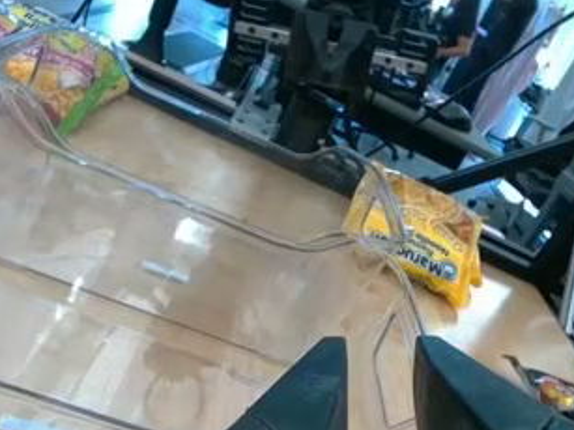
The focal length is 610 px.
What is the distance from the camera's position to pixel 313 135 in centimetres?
72.1

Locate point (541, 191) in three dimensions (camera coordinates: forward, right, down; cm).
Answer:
(75.2, 32.3, -3.0)

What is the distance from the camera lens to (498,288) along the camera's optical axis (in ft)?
2.268

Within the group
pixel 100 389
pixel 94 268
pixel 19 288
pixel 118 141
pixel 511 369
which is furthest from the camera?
pixel 118 141

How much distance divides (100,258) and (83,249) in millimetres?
12

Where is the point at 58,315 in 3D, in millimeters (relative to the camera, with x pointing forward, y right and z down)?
(335, -123, 55)

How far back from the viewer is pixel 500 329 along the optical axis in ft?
1.925

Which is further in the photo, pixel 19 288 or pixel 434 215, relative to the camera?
pixel 434 215

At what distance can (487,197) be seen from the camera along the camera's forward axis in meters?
0.803

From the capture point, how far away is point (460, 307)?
58.9 cm

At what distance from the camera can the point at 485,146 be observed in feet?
3.667

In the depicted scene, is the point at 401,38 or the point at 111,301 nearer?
the point at 111,301

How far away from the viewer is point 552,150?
70.3 centimetres

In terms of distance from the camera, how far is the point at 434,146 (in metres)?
1.117

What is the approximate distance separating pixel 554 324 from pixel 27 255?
56.3cm

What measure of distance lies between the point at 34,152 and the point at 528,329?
1.649 feet

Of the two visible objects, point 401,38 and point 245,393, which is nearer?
point 245,393

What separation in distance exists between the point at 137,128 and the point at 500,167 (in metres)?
0.417

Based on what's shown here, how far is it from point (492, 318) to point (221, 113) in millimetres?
421

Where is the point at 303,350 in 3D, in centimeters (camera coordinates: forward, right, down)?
(40.4, 1.2, 9.2)

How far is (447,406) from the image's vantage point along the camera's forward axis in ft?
0.265

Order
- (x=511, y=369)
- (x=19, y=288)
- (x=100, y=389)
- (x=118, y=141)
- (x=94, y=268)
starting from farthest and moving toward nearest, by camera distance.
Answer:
(x=118, y=141), (x=511, y=369), (x=94, y=268), (x=19, y=288), (x=100, y=389)

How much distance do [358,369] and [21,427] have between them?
0.736 feet
